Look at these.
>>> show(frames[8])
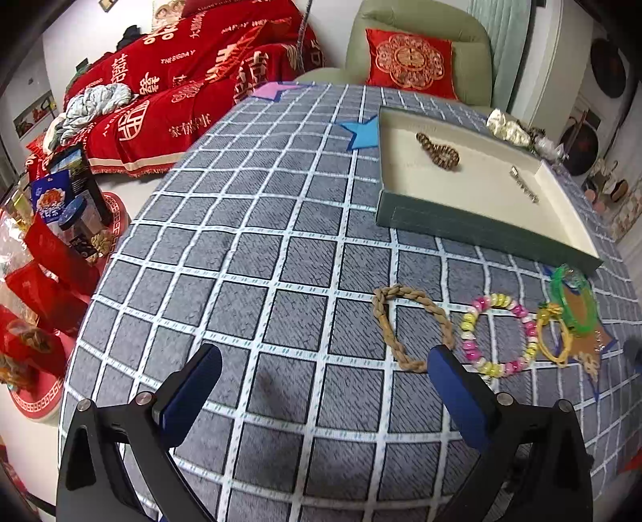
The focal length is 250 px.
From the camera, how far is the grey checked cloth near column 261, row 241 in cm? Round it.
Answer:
18
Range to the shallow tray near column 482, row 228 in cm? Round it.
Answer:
16
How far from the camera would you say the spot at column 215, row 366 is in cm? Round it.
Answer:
10
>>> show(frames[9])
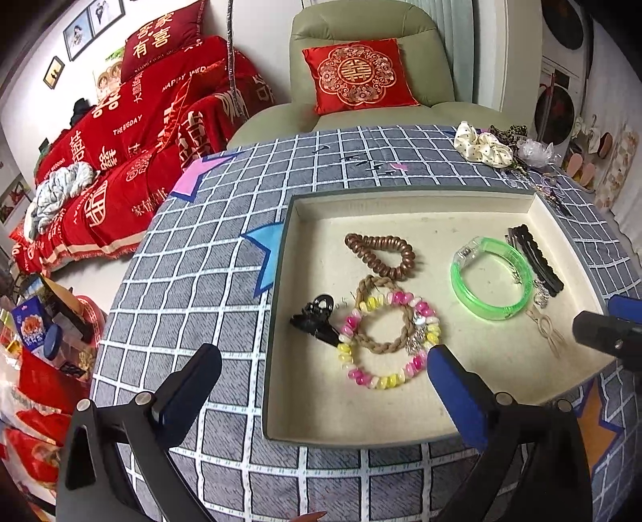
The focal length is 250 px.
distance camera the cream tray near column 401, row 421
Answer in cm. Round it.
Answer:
13
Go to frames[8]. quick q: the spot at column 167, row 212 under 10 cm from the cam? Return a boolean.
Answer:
false
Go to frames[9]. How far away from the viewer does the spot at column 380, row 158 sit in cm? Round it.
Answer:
32
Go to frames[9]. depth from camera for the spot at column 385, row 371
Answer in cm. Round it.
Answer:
15
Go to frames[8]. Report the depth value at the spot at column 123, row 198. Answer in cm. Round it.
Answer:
106
